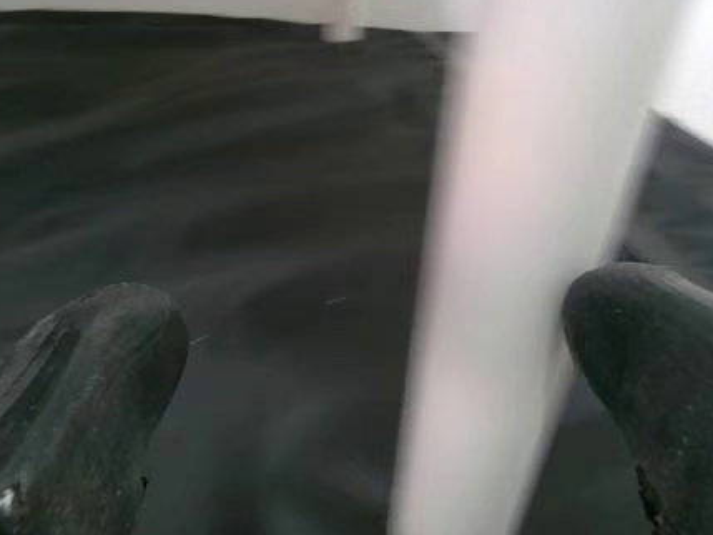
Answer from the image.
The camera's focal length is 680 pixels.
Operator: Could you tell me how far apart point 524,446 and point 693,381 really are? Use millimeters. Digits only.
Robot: 57
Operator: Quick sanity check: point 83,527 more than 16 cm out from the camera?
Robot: No.
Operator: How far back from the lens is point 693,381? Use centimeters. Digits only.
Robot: 7.3
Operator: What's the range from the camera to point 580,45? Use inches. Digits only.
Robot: 3.5
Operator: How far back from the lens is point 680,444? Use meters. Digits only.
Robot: 0.075
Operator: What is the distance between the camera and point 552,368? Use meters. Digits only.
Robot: 0.116
